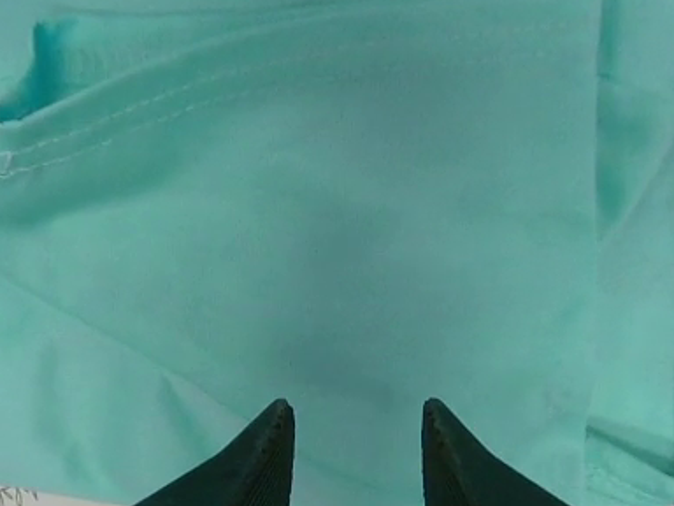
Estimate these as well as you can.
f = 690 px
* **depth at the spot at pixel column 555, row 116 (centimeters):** 18.2
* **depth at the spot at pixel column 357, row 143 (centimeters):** 19.0
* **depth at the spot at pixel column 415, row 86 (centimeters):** 18.4
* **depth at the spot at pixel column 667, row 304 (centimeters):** 19.2
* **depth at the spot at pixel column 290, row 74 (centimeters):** 18.6
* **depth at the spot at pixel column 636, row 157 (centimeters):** 18.2
